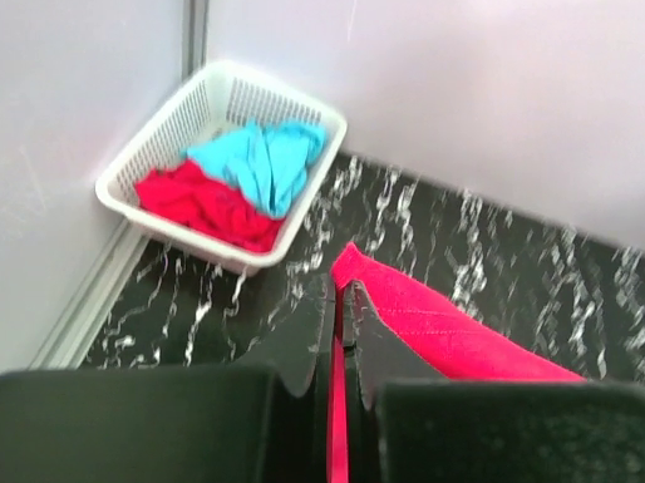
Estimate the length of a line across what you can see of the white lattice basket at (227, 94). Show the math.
Actual size ≈ 26.4 cm
Opposite edges: (146, 124), (309, 206)
Size in the image = √((309 - 146)² + (206 - 124)²) = 182 px
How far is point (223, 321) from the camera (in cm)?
67.1
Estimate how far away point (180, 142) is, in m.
0.788
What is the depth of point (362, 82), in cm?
81.2
